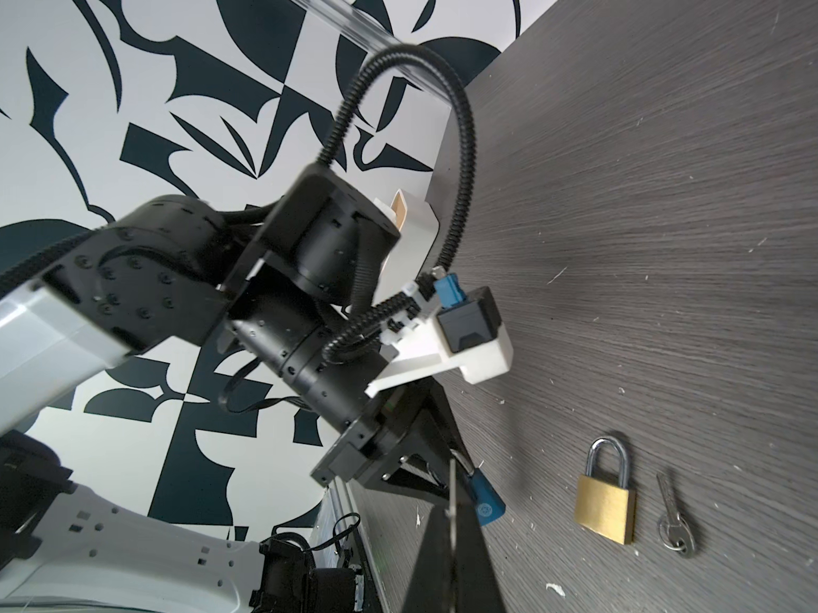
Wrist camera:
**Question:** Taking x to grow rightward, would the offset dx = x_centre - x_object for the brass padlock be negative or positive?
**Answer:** Negative.

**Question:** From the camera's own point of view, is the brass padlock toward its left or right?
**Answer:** Right.

